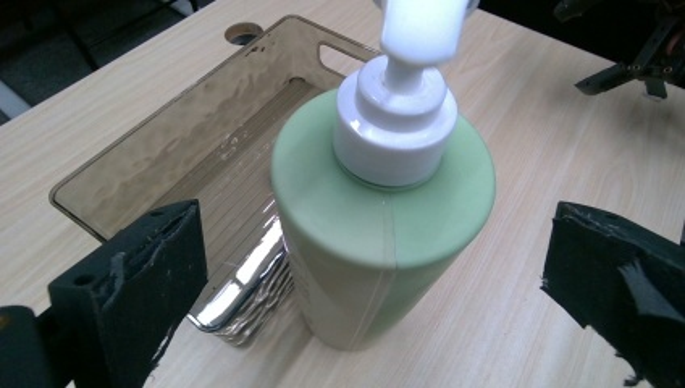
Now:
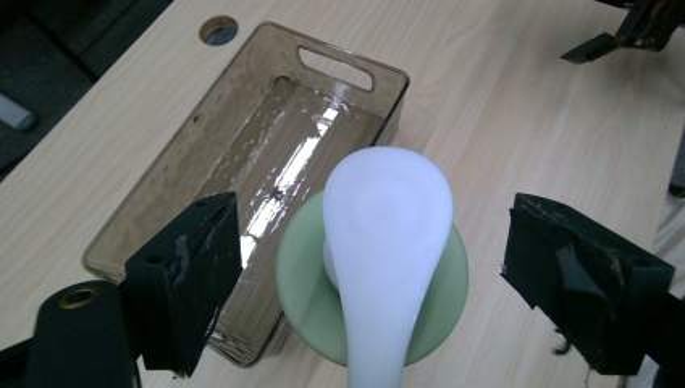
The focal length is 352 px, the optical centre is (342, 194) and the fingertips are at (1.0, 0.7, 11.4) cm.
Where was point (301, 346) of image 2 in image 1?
[274, 342]
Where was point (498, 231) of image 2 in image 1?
[505, 248]
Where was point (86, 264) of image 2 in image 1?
[53, 199]
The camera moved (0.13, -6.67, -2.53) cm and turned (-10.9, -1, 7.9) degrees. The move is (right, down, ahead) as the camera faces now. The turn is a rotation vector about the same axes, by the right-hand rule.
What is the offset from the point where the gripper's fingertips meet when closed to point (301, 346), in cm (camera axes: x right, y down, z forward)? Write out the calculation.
In image 1: (274, 342)
Lens distortion: small
With the camera's turn undone = (274, 342) rotated by (10.9, 1, -7.9) degrees = (299, 275)
Disparity in y = 275 − 346 = -71 px
Pixels from centre = 275 − 194 = 81 px
Depth = (focal length × move down − pixels from centre × move ahead) ÷ disparity = (352 × (-6.67) − 81 × (-2.53)) ÷ (-71) = (-2347.84 − (-204.93)) ÷ (-71) = -2142.91 ÷ (-71) = 30.2 cm
Right of the camera = (x − centre x) × depth ÷ focal length = (301 − 342) × 30.2 ÷ 352 = -3.5 cm
Down from the camera = (y − centre y) × depth ÷ focal length = (346 − 194) × 30.2 ÷ 352 = 13.0 cm
Offset = (right, down, depth) − fingertips = (-3.5, 13.0, 30.2) − (1.0, 0.7, 11.4) = (-4.5, 12.3, 18.8) cm
Is that point where the fingertips would close? no
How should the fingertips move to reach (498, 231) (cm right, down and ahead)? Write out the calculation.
In image 1: (505, 248)
Lens distortion: small
With the camera's turn undone = (505, 248) rotated by (10.9, 1, -7.9) degrees = (513, 158)
Disparity in y = 158 − 231 = -73 px
Pixels from centre = 158 − 194 = -36 px
Depth = (focal length × move down − pixels from centre × move ahead) ÷ disparity = (352 × (-6.67) − (-36) × (-2.53)) ÷ (-73) = (-2347.84 − 91.08) ÷ (-73) = -2438.92 ÷ (-73) = 33.4 cm
Right of the camera = (x − centre x) × depth ÷ focal length = (498 − 342) × 33.4 ÷ 352 = 14.8 cm
Down from the camera = (y − centre y) × depth ÷ focal length = (231 − 194) × 33.4 ÷ 352 = 3.5 cm
Offset = (right, down, depth) − fingertips = (14.8, 3.5, 33.4) − (1.0, 0.7, 11.4) = (13.8, 2.8, 22.0) cm
Is that point where the fingertips would close? no
